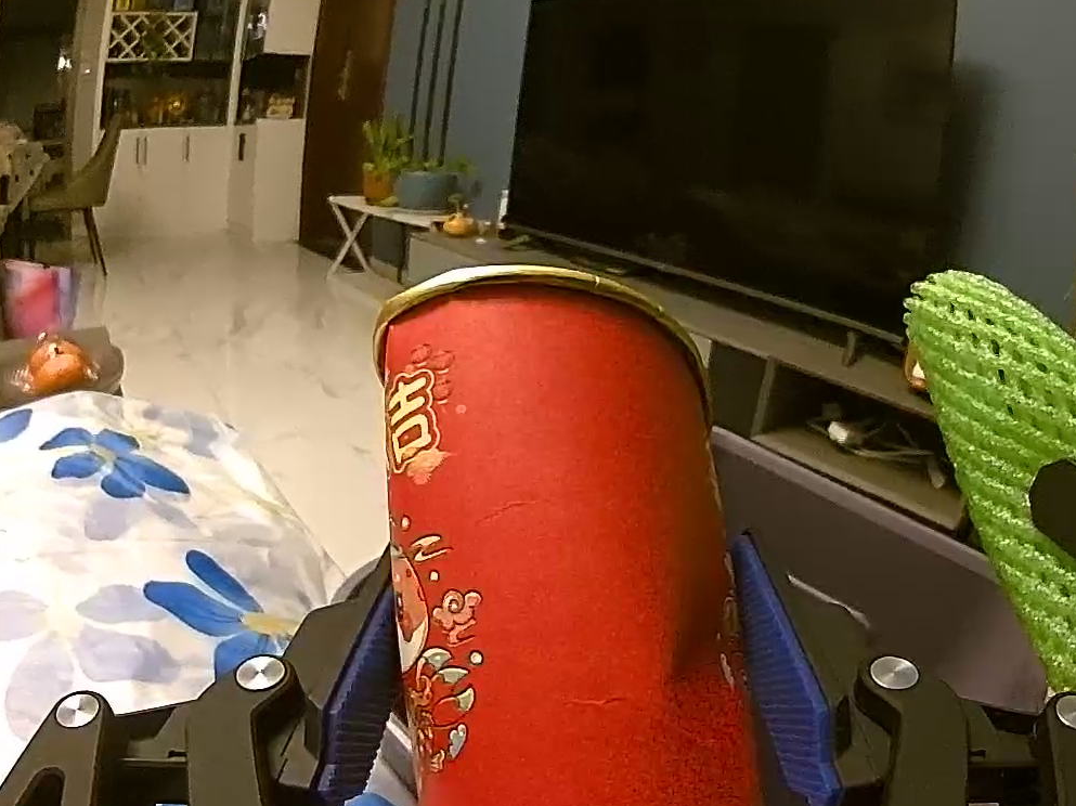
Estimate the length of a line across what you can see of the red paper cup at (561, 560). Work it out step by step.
Actual size ≈ 4.9 cm
Endpoints: (393, 581), (725, 540)
Size in pixels = √((725 - 393)² + (581 - 540)²) = 335 px
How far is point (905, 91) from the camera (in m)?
1.242
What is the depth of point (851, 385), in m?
1.220
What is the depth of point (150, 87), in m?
3.650
